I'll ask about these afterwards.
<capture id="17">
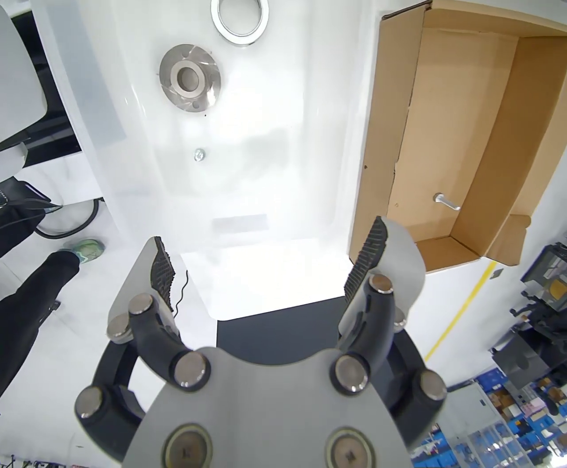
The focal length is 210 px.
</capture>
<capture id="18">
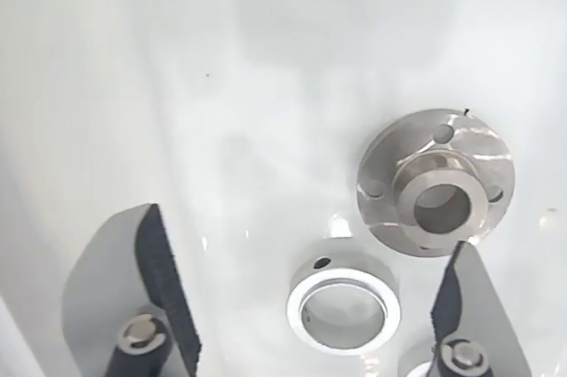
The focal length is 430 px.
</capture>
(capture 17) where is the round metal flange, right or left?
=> left
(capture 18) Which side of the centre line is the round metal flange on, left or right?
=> right
